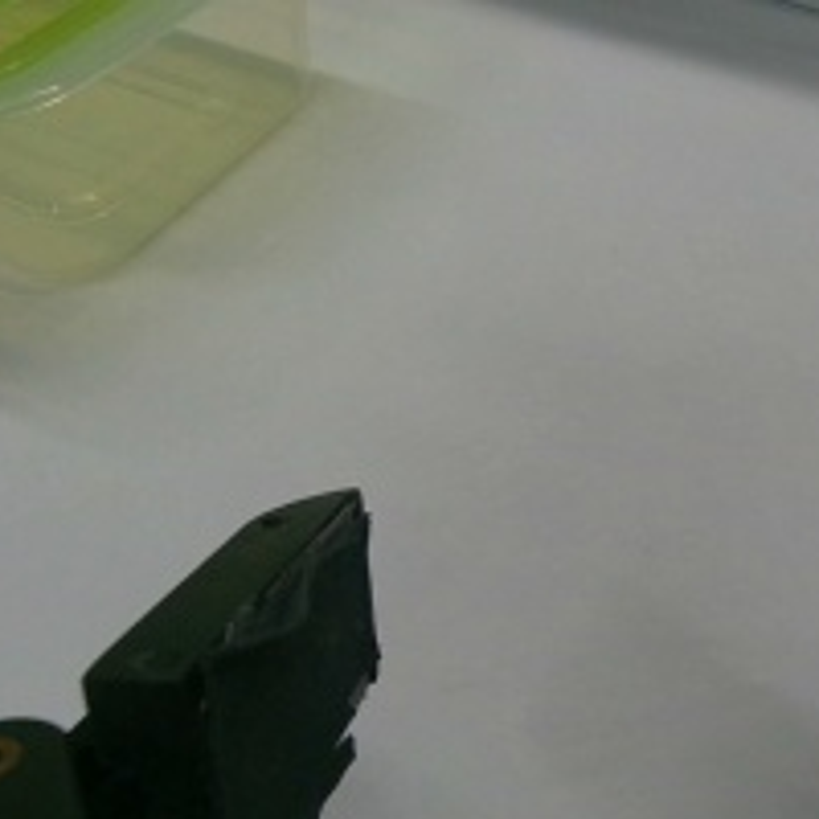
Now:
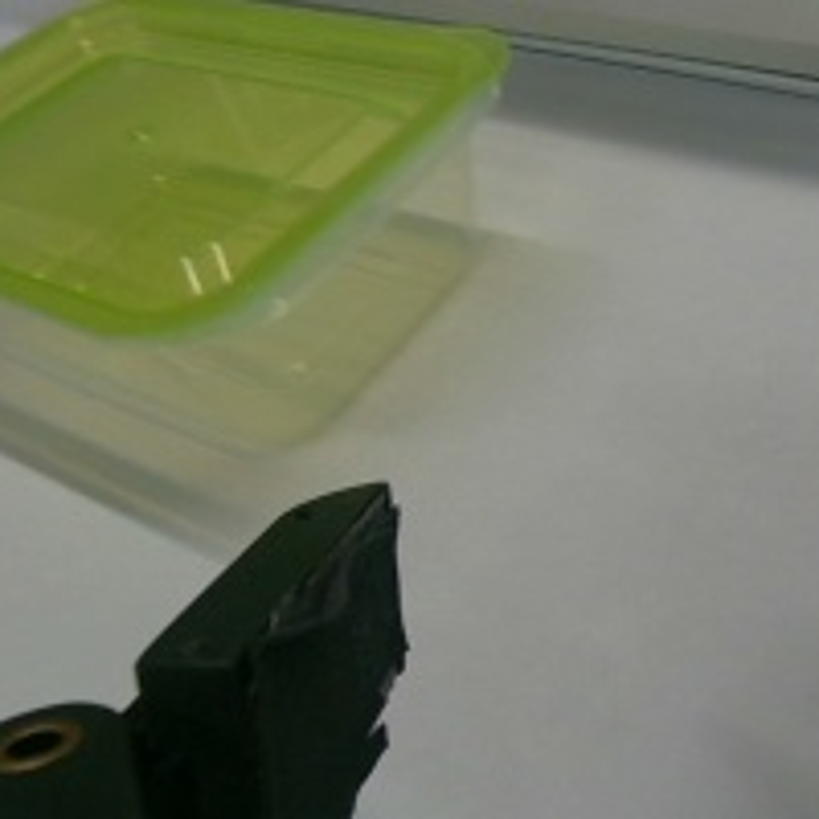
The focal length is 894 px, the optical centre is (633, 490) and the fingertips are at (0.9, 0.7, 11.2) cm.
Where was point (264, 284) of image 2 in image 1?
[33, 64]
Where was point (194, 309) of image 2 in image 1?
out of view
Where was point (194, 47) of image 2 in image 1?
out of view
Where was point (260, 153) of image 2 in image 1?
out of view
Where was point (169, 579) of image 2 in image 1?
out of view
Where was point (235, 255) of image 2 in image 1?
out of view
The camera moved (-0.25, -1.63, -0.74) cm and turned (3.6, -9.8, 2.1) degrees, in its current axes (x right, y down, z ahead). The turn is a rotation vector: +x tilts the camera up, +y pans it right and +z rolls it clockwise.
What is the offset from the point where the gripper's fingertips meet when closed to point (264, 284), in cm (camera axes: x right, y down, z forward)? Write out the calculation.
In image 1: (33, 64)
Lens distortion: small
With the camera's turn undone = (33, 64) rotated by (-3.6, 9.8, -2.1) degrees = (233, 183)
Shift in y = 183 - 284 = -101 px
Pixels from centre = 183 - 490 = -307 px
Depth = (focal length · move down - pixels from centre · move ahead) / shift = (894 · (-1.63) - (-307) · (-0.74)) / (-101) = (-1457.22 - 227.18) / (-101) = -1684.4 / (-101) = 16.7 cm
Right of the camera = (x - centre x) · depth / focal length = (264 - 633) · 16.7 / 894 = -6.9 cm
Down from the camera = (y - centre y) · depth / focal length = (284 - 490) · 16.7 / 894 = -3.8 cm
Offset = (right, down, depth) - fingertips = (-6.9, -3.8, 16.7) - (0.9, 0.7, 11.2) = (-7.8, -4.5, 5.5) cm
Between the fingers? no
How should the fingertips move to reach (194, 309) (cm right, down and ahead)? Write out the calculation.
In image 1: out of view, so can't triangulate
Estimated depth ≈ 15.9 cm
Right of the camera = (x - centre x) · depth / focal length = (194 - 633) · 15.9 / 894 = -7.8 cm
Down from the camera = (y - centre y) · depth / focal length = (309 - 490) · 15.9 / 894 = -3.2 cm
Offset = (right, down, depth) - fingertips = (-7.8, -3.2, 15.9) - (0.9, 0.7, 11.2) = (-8.7, -3.9, 4.7) cm
Between the fingers? no
